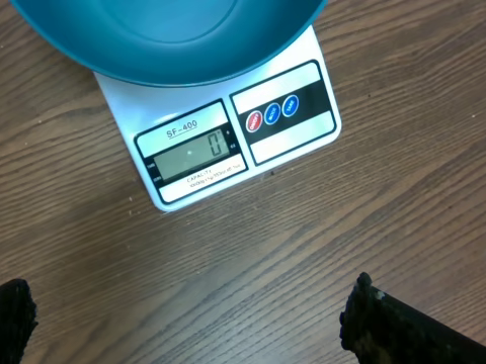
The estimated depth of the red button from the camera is 9.2 inches.
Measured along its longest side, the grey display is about 2.0 inches.
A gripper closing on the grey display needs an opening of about 0.7 inches.
